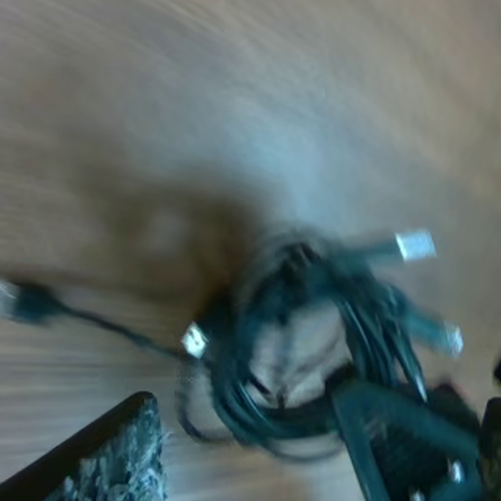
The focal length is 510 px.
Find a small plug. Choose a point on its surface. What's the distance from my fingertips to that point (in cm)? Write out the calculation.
Where the fingertips would meet: at (320, 420), depth ≈ 9.5 cm
Small plug: at (22, 302), depth ≈ 20.4 cm
Forward = object depth − fingertip depth = 20.4 − 9.5 = 10.9 cm
Right of the fingertips ≈ -12.1 cm
Down from the fingertips ≈ -0.9 cm
Straight-line distance = √(forward² + right² + down²) = √(10.9² + (-12.1)² + (-0.9)²) = 16.3 cm
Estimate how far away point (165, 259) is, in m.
0.241
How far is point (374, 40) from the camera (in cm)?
27.9
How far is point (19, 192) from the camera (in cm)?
18.9
